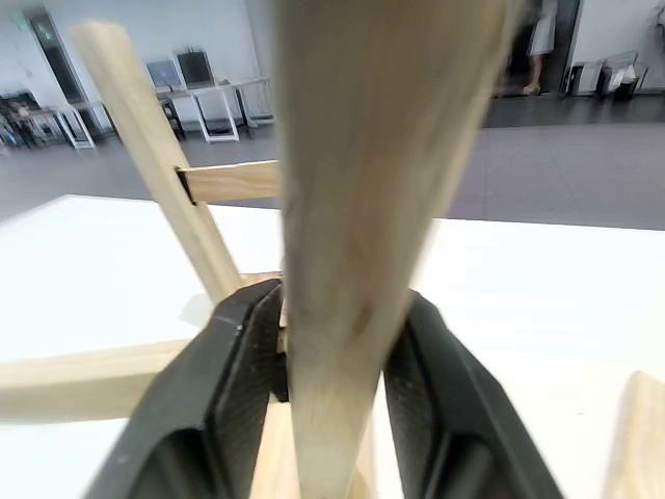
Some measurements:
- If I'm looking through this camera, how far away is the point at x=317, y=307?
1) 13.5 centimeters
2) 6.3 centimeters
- 2
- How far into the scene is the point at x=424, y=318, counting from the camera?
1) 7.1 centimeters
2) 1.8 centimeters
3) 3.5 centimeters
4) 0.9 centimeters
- 1
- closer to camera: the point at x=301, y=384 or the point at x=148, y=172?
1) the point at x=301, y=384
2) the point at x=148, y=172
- 1
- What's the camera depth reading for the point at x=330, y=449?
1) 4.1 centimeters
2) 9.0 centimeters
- 2
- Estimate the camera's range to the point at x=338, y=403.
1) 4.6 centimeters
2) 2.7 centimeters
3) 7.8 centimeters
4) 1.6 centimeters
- 3
